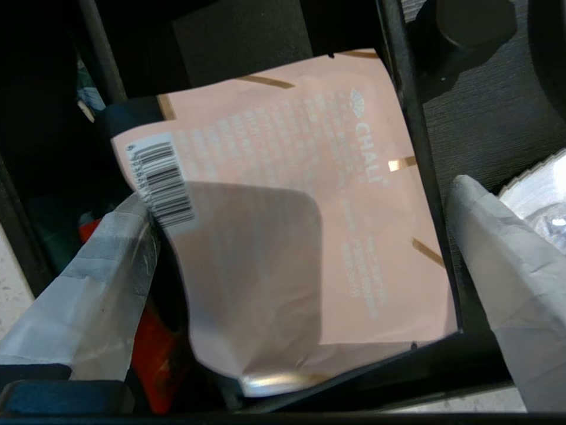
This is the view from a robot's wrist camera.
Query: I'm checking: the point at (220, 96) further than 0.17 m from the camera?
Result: no
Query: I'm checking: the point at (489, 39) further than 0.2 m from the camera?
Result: no
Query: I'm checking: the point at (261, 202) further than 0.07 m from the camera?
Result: yes
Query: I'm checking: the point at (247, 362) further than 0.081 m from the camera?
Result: yes
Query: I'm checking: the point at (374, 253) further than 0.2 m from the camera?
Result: no
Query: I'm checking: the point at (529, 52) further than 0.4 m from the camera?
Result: no
